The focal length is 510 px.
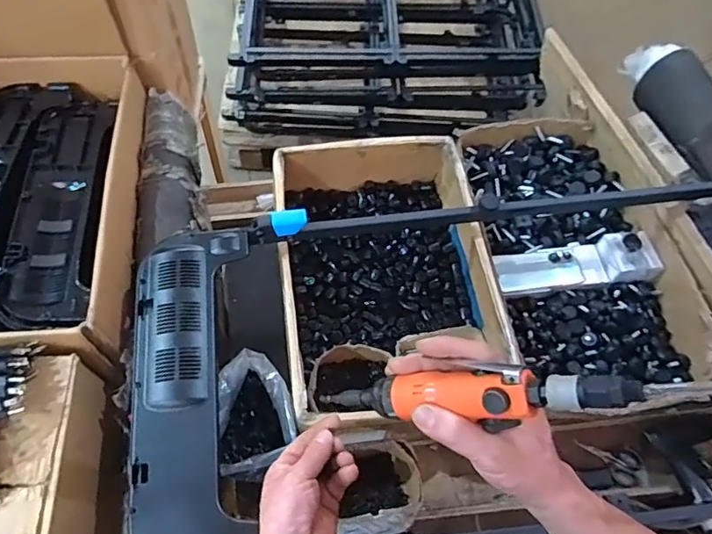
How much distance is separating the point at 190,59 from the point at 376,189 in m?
0.606

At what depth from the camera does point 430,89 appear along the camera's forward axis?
86.60 inches

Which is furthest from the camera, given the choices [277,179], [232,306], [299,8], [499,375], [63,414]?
[299,8]

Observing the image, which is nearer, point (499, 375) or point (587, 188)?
point (499, 375)

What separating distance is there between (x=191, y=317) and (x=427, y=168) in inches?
23.84

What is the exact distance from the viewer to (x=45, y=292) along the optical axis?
0.760 m

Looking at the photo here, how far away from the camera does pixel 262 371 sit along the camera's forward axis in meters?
0.767

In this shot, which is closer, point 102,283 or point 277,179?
point 102,283

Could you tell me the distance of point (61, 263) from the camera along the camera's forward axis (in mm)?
796

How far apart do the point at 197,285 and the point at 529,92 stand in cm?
161.4

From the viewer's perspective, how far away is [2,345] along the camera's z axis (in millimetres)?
649

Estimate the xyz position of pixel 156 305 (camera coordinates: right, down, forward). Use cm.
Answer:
(-29.4, 5.6, 71.7)

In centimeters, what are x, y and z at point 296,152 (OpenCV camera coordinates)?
(-11.5, -21.3, 95.8)

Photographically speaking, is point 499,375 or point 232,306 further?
point 232,306

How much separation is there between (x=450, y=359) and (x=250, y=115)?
5.712 ft

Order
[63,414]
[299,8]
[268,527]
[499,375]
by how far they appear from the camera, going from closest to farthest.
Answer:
[499,375], [268,527], [63,414], [299,8]

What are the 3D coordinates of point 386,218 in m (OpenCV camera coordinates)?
(0.048, -0.080, 0.866)

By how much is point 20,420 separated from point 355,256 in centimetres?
63.9

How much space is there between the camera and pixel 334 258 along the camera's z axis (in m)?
1.028

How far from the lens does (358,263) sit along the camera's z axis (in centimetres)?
101.5

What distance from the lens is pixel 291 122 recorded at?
198.7cm

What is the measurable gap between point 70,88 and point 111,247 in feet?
1.363

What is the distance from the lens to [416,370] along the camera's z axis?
0.444m
